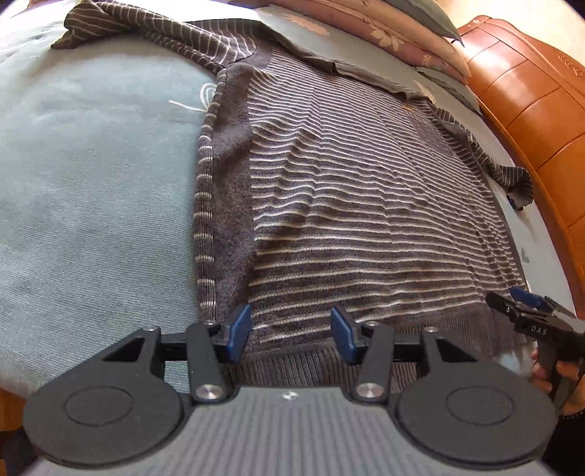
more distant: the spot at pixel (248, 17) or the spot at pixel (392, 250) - The spot at pixel (248, 17).
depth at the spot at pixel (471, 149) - 16.6 inches.
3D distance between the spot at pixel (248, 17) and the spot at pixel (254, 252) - 23.7 inches.
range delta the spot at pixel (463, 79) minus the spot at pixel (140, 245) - 27.5 inches.
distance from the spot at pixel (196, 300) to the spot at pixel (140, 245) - 2.0 inches.
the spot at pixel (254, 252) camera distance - 6.9 inches.
